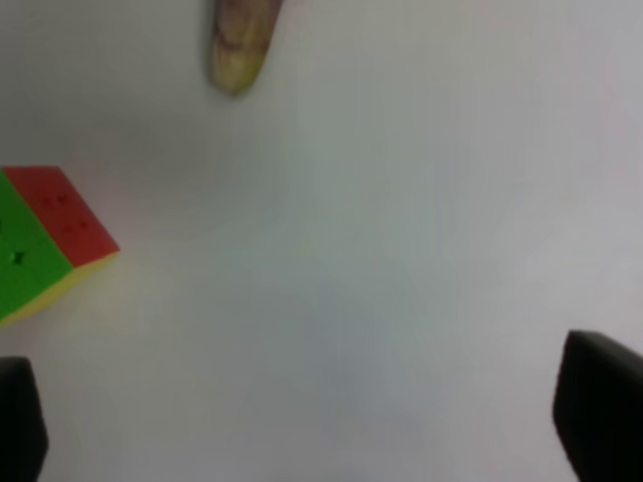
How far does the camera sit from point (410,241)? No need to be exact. 326 millimetres
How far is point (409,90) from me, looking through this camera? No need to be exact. 320 millimetres
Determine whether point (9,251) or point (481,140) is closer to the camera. point (9,251)
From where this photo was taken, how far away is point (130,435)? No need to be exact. 336 millimetres
